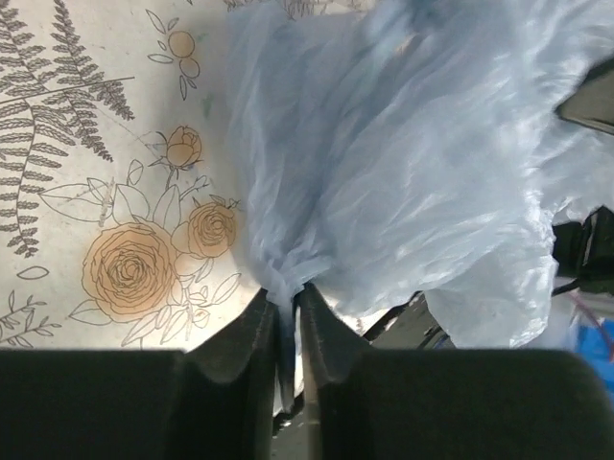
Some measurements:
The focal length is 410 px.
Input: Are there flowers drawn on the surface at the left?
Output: Yes, there are.
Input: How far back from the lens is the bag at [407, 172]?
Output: 5.9 inches.
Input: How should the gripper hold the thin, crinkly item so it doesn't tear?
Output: Pinch a gathered part of it gently and lift it slowly, without dragging it over anything sharp.
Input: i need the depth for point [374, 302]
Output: 6.0 inches.
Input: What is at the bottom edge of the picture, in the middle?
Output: It is the dark jaws of the gripper.
